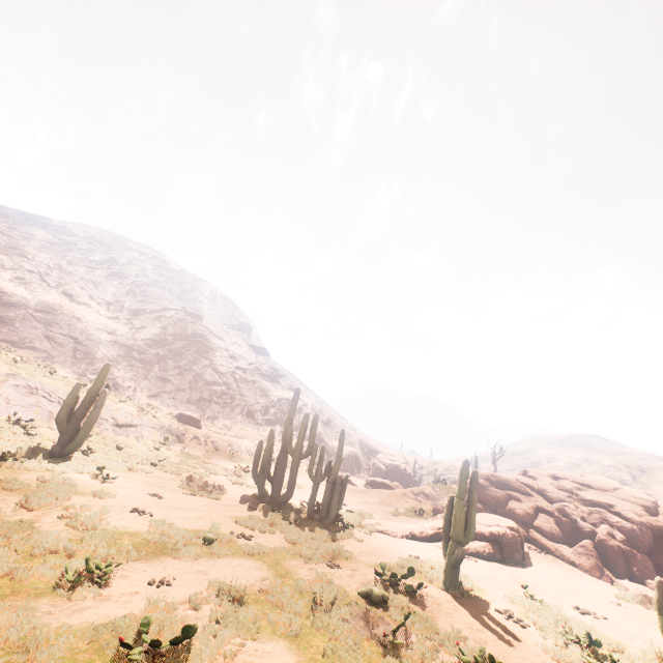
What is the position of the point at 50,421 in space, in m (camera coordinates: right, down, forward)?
(-15.58, 4.96, 18.36)

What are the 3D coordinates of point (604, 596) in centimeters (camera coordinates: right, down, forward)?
(1028, 997, 1248)

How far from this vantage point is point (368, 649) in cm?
564

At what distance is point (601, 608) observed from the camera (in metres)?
10.8

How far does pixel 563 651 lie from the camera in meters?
7.20

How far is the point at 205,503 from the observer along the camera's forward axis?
1253 centimetres

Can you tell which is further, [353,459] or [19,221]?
[19,221]

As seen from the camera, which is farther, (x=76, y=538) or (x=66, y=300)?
(x=66, y=300)

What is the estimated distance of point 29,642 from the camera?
390 cm

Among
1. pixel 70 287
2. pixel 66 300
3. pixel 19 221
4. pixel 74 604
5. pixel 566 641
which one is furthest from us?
pixel 19 221

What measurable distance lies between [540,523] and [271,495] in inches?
570

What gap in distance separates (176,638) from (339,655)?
2.49 metres

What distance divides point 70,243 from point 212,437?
2672 inches

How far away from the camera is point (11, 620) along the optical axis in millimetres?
4312

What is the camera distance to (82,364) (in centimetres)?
3866

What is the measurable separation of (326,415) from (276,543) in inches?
1812

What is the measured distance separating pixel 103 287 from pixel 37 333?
29.1m

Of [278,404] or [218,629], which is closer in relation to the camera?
[218,629]

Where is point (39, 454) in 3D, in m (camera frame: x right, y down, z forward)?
(-11.42, 4.81, 12.98)

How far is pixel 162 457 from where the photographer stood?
68.0 ft

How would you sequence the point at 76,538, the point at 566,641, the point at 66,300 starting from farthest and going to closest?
1. the point at 66,300
2. the point at 566,641
3. the point at 76,538

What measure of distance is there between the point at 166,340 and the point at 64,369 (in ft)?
55.7

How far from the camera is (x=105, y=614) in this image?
4992 mm
